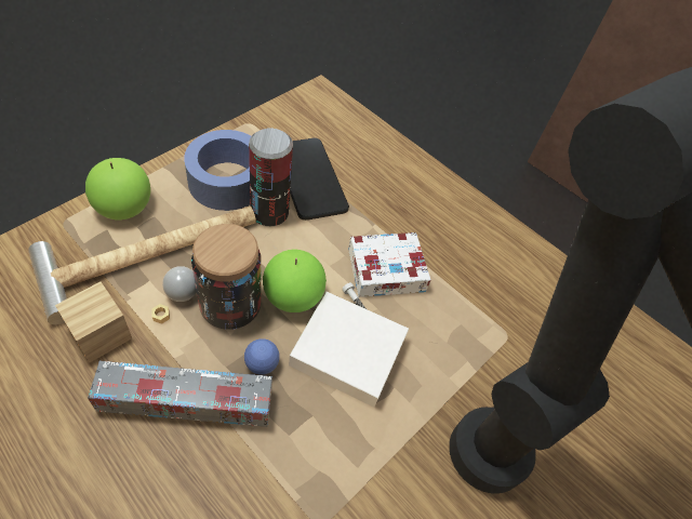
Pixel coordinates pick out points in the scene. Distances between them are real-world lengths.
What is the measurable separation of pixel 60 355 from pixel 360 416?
1.138 feet

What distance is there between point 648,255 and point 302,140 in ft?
1.960

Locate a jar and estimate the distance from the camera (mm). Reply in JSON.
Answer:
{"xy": [227, 276], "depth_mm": 569}

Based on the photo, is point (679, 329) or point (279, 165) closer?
point (279, 165)

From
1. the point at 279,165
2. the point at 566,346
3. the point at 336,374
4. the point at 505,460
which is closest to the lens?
the point at 566,346

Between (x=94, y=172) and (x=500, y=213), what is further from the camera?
(x=500, y=213)

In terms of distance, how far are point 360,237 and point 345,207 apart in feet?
0.243

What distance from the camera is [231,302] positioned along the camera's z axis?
605 millimetres

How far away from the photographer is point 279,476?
56.9cm

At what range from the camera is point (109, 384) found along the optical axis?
562mm

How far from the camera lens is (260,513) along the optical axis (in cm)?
54.7

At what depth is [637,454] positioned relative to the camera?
2.086 ft

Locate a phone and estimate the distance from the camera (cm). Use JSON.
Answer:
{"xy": [315, 182], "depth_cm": 80.7}

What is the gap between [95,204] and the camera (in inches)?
27.13

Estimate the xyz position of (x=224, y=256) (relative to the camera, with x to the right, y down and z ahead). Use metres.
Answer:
(-0.128, -0.003, 0.579)

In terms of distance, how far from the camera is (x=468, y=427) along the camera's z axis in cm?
59.1

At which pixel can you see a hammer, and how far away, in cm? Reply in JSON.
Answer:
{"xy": [115, 258], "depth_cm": 66.9}

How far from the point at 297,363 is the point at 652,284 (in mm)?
1443

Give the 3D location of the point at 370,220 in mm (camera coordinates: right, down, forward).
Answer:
(33, -55, 789)

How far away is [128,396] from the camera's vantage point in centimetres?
55.7
